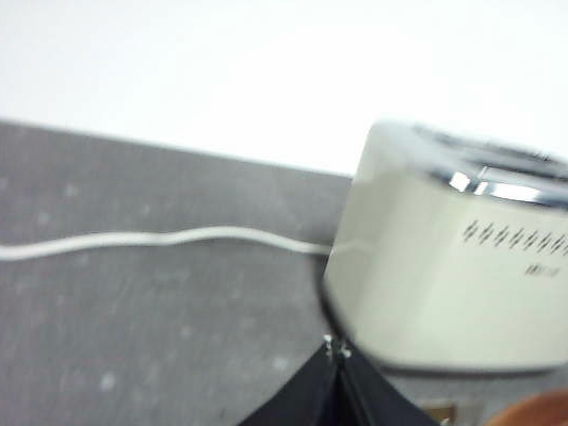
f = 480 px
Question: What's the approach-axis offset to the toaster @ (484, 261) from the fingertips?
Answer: 8.6in

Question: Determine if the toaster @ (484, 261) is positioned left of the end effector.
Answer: no

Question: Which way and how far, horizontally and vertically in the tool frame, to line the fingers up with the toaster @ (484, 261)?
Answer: right by 4.3in; down by 2.3in

